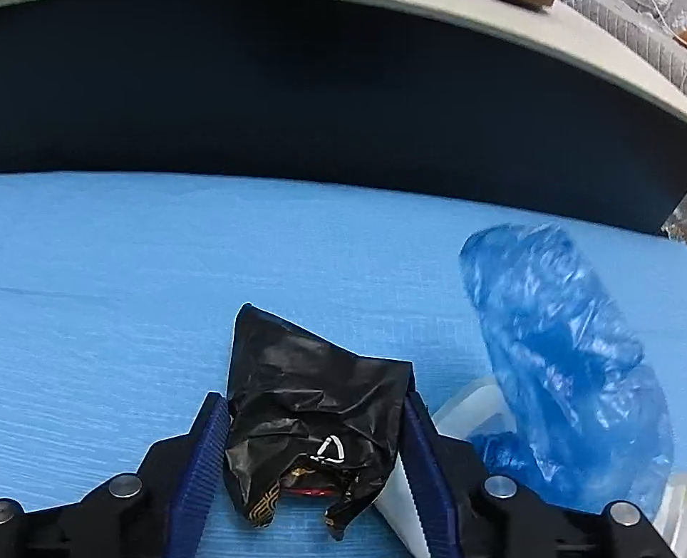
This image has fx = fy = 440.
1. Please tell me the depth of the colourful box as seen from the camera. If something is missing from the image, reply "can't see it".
can't see it
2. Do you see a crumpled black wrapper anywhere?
yes
